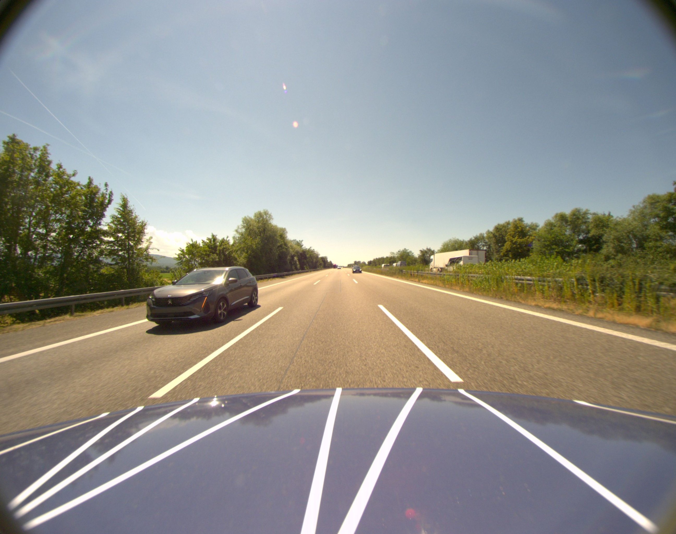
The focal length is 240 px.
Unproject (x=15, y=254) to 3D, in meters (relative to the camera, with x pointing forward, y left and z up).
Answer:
(10.07, 13.74, 0.64)

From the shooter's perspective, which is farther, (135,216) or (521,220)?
(521,220)

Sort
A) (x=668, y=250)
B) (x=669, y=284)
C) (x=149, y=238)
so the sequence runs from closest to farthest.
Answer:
(x=669, y=284) < (x=149, y=238) < (x=668, y=250)

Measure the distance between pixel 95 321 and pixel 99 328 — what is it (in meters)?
1.84

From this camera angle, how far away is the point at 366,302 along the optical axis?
10.3m

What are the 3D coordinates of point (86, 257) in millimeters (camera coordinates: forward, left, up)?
(12540, 13328, 636)

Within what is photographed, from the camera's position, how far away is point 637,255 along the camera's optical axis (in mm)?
24584

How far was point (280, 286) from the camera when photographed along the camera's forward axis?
67.3 feet

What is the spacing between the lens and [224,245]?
2695 centimetres

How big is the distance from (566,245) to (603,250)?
153 inches

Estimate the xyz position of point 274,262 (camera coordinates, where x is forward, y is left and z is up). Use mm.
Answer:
(42482, 11670, 1217)

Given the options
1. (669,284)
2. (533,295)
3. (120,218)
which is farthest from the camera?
(120,218)

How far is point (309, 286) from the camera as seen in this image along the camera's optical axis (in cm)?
1928

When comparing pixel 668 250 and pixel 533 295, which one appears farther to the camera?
pixel 668 250

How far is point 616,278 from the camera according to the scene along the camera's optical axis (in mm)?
7035

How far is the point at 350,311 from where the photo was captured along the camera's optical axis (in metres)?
8.51

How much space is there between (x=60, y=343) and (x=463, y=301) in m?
12.7

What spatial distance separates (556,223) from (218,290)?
44.8m

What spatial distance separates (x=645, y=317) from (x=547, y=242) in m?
33.7

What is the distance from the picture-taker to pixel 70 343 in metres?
5.78

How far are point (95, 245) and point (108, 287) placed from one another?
2.34 metres

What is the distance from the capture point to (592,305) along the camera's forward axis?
715 centimetres

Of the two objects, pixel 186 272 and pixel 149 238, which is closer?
pixel 149 238
